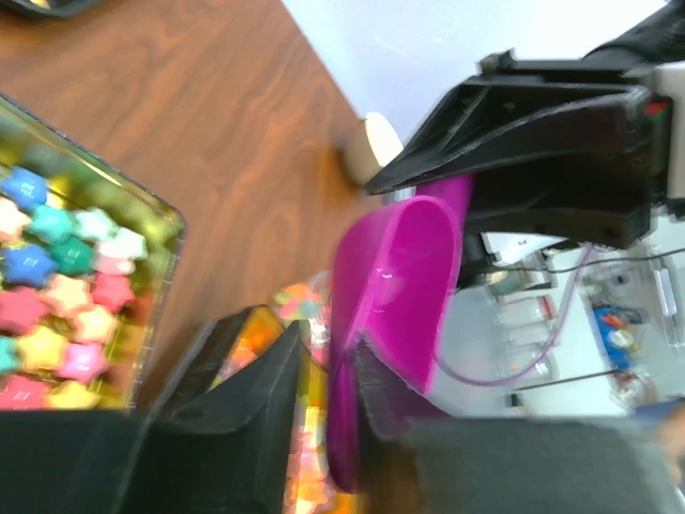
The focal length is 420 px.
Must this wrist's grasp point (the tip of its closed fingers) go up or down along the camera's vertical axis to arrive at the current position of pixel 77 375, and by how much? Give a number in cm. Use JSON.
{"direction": "down", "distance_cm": 3.6}

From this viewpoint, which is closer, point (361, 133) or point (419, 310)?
point (419, 310)

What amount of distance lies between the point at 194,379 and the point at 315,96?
47.6 centimetres

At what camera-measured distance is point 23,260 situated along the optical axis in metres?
0.210

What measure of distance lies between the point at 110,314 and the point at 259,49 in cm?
40.6

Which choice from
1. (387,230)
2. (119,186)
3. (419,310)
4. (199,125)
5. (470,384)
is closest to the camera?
(387,230)

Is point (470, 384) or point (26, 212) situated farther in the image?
point (470, 384)

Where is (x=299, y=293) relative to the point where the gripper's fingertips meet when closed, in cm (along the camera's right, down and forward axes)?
(-4.0, 0.8, 25.0)

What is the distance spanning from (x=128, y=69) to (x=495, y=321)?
96.9 cm

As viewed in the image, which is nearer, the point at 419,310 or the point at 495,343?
the point at 419,310

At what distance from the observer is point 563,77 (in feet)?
0.634

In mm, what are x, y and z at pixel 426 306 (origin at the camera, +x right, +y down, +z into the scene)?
(34, 20, 183)

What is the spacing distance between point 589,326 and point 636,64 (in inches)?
103.99

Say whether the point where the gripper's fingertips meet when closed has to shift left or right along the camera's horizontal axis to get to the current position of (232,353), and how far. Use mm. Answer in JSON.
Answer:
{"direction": "left", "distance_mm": 65}

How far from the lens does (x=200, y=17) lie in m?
0.435

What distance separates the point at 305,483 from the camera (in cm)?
33.1

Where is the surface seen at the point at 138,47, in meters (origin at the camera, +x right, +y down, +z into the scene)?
(-0.178, -0.179, 0.348)

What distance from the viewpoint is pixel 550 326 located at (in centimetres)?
100.5

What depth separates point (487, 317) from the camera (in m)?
1.015

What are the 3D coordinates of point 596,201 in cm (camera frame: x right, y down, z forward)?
(11.4, -2.7, 19.1)

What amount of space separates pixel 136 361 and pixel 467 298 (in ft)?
2.608

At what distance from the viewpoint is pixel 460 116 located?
0.739 feet

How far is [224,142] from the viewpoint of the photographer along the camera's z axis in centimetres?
40.4

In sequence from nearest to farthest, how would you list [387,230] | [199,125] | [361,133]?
[387,230] → [199,125] → [361,133]

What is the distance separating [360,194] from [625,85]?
478 millimetres

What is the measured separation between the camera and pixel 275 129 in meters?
0.491

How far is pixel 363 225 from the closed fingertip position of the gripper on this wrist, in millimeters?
42
